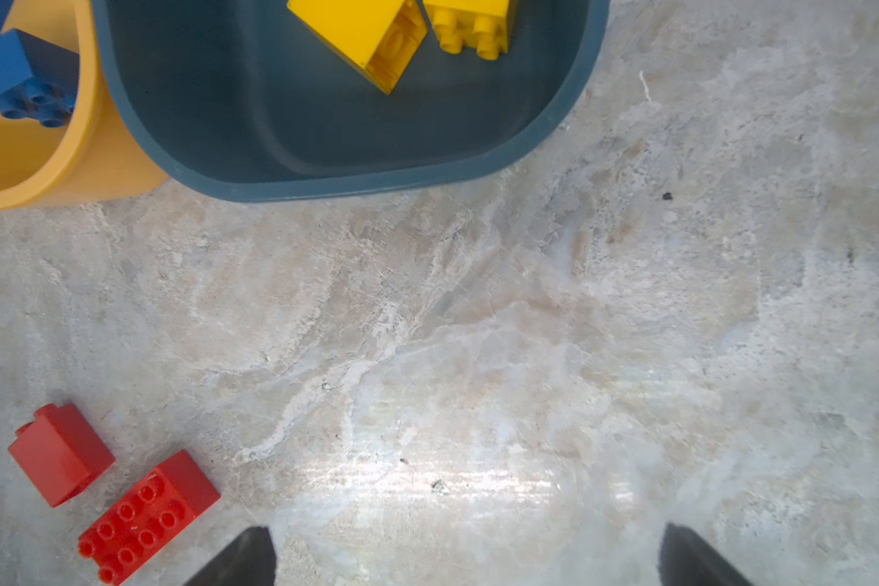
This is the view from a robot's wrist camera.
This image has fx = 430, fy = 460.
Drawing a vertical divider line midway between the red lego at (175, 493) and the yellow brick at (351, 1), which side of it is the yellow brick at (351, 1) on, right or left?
right

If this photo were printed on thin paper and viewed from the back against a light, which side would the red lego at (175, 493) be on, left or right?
right

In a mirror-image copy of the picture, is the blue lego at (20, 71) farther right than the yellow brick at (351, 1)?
yes

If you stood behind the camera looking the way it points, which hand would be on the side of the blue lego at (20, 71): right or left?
left

